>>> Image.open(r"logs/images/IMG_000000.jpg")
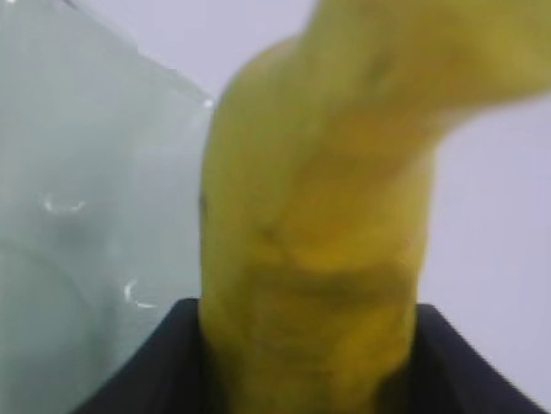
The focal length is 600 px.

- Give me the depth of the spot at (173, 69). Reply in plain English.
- It's about 0.282m away.
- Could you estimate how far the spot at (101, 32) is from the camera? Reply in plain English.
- The depth is 0.258m.
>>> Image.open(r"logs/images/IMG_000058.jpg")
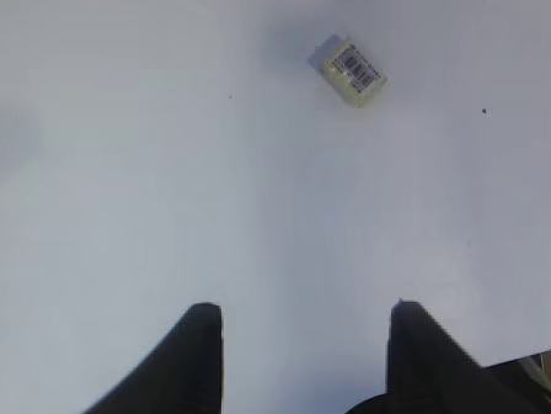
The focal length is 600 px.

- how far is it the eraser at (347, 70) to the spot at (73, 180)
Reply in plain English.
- That's roughly 0.155m.
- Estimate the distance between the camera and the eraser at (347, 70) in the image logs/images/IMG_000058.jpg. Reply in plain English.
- Depth: 0.320m.
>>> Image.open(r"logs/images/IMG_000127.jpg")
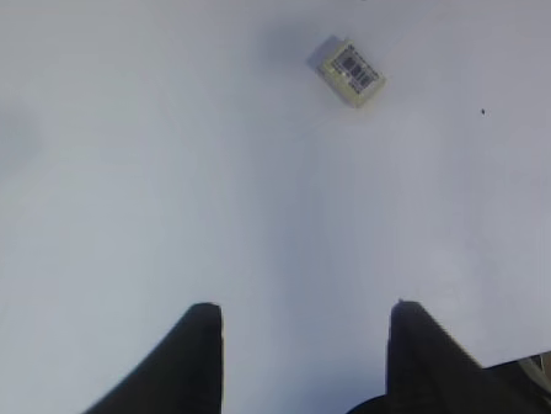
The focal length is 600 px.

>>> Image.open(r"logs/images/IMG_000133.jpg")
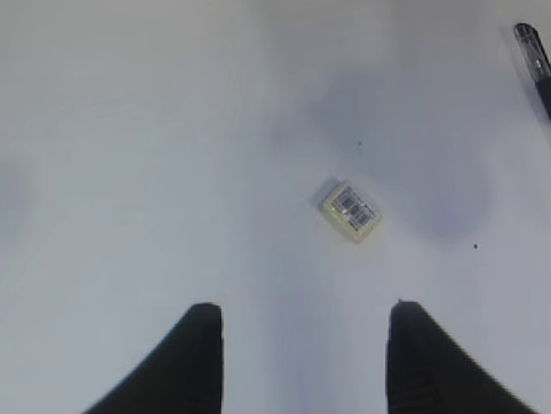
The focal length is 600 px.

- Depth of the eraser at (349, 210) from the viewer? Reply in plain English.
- Looks like 0.347m.
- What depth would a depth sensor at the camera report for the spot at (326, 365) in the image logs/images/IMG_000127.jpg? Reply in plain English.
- It's 0.340m away.
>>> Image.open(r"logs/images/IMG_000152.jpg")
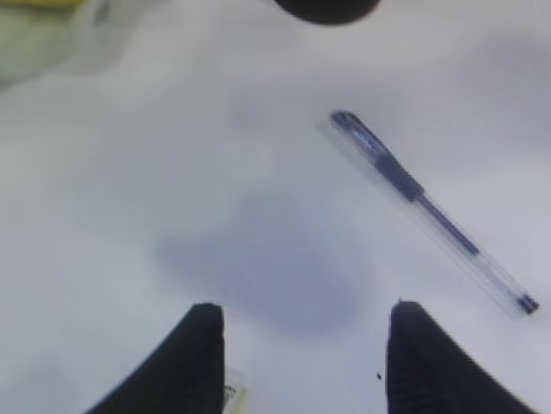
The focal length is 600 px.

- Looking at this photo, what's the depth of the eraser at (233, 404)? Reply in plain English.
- 0.267m or so.
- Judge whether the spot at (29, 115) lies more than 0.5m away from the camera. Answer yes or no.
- no
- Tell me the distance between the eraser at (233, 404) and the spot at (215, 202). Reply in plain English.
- Best guess: 0.102m.
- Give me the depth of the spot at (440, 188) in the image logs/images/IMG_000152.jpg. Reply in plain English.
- Estimated at 0.337m.
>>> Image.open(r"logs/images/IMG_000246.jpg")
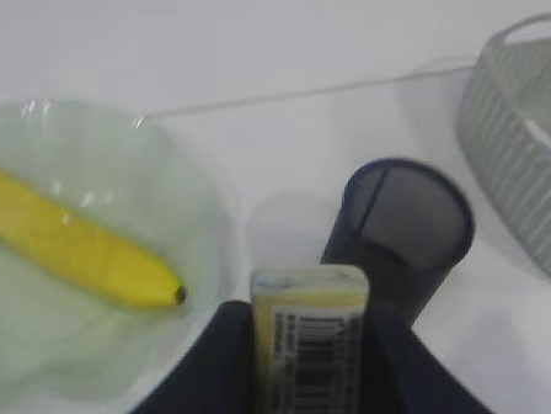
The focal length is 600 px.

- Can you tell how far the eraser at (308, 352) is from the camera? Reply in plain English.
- Approximately 0.111m.
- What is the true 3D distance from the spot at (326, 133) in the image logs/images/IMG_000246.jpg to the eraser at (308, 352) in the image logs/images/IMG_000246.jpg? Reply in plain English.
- It comes to 0.425m.
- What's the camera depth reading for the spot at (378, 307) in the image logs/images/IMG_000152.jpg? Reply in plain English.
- That's 0.304m.
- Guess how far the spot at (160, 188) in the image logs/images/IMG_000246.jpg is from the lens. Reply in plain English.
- Estimated at 0.438m.
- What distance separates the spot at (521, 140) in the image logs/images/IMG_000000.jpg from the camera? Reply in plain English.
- I'd estimate 0.591m.
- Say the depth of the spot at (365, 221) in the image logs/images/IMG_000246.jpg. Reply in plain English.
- The depth is 0.419m.
